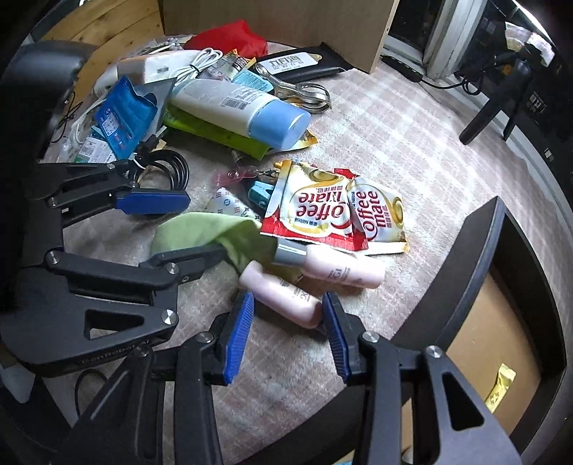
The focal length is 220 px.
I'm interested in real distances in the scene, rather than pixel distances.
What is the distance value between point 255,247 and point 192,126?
0.12 metres

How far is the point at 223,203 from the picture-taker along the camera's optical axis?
135 mm

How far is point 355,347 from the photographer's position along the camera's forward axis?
7.0cm

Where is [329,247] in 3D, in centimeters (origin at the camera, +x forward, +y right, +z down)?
(11.8, 2.3, 0.4)

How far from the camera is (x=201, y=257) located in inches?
4.68

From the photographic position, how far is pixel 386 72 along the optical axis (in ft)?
0.70

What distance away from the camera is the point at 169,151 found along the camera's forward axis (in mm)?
153

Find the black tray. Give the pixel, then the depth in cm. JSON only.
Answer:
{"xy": [466, 257], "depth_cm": 11.3}

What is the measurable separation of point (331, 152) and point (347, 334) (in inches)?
5.54

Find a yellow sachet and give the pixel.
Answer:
(501, 389)

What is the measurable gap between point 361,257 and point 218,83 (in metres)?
0.17

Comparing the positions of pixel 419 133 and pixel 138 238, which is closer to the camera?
pixel 138 238

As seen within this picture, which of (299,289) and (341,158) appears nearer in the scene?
(299,289)

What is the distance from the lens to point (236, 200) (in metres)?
0.14

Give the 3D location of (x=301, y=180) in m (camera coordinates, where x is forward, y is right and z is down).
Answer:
(0.130, 0.009, -0.036)

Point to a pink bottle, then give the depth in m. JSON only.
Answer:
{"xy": [282, 291], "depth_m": 0.120}

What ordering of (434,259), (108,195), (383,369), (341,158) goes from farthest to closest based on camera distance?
(341,158)
(434,259)
(108,195)
(383,369)

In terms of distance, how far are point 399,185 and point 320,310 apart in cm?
11.7

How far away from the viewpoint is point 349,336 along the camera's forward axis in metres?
0.08

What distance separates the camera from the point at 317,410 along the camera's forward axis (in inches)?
4.45
